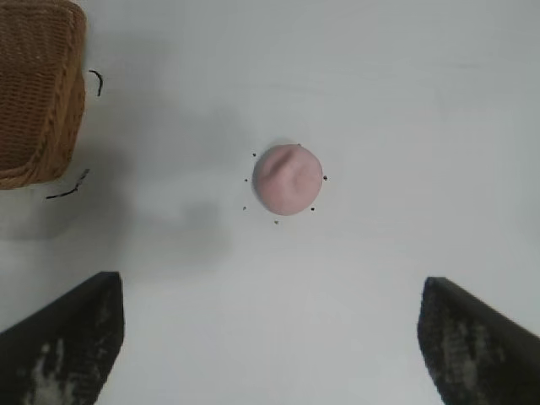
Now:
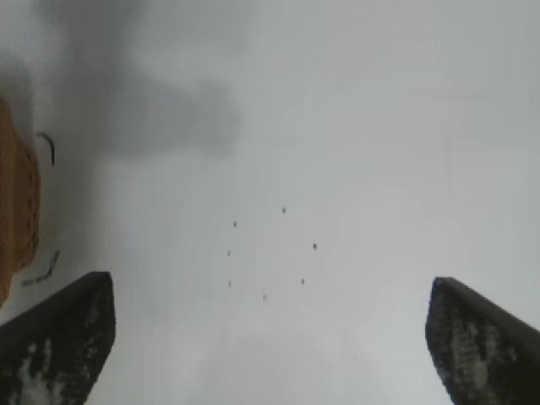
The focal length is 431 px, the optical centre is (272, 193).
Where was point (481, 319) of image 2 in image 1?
on the gripper
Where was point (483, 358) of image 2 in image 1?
on the gripper
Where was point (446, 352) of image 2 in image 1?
on the gripper
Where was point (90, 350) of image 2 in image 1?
on the gripper
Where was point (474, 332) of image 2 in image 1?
on the gripper
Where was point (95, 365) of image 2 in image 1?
on the gripper
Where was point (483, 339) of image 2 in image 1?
on the gripper
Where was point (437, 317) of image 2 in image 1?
on the gripper
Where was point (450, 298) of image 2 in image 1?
on the gripper
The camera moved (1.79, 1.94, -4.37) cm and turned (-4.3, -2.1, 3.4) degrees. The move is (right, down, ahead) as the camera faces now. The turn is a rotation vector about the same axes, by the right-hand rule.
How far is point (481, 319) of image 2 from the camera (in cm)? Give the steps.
In image 1: it moves with the camera, so can't triangulate
Estimated depth ≈ 9.7 cm
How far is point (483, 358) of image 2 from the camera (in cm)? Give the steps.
In image 1: it moves with the camera, so can't triangulate
Estimated depth ≈ 9.5 cm
